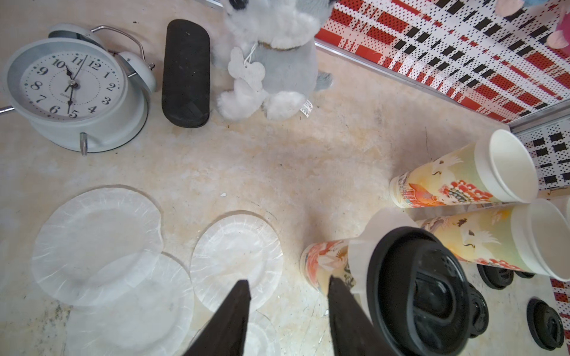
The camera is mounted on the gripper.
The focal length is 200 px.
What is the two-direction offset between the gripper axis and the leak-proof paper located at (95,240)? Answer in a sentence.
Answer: In the gripper's frame, pointing the fingers straight at the leak-proof paper located at (95,240) calls for a shift of 22.1 centimetres left and 7.8 centimetres down.
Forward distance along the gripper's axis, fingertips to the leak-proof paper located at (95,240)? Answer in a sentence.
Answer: The fingertips would draw even with the leak-proof paper located at (95,240) after a forward move of 11.1 centimetres.
